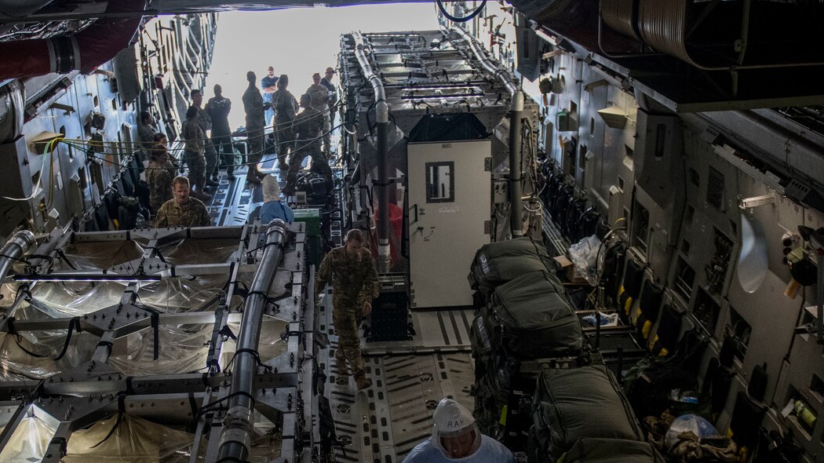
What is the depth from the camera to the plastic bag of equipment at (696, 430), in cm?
641.0
